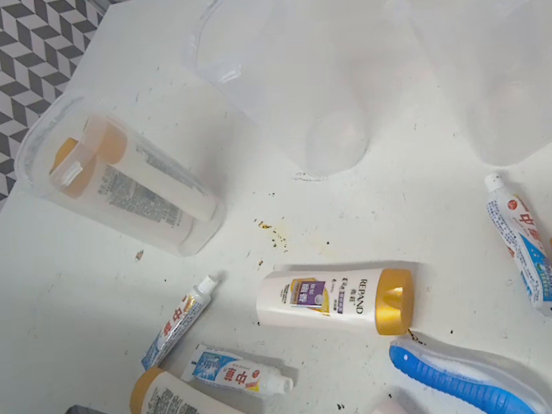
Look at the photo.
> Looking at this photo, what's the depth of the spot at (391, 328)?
10.8 inches from the camera.
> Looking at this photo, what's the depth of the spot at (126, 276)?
18.7 inches from the camera.
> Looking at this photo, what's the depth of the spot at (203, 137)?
19.8 inches from the camera.
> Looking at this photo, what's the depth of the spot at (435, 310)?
10.9 inches from the camera.
